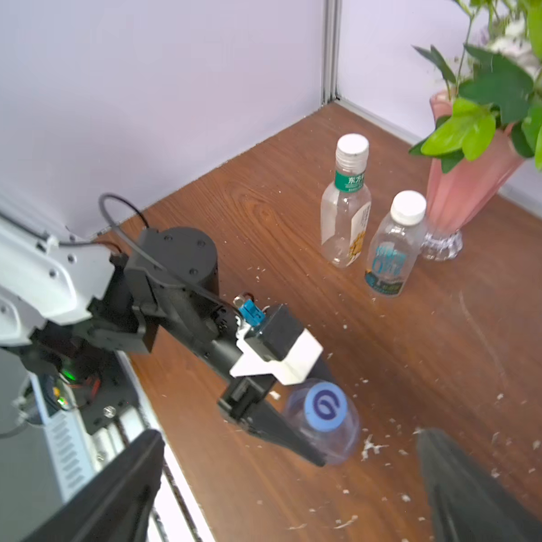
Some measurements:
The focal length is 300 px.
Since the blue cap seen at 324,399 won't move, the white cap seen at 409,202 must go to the left in the image to meet it.
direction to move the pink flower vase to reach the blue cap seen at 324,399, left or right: left
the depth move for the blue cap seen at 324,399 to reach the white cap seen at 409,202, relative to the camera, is farther
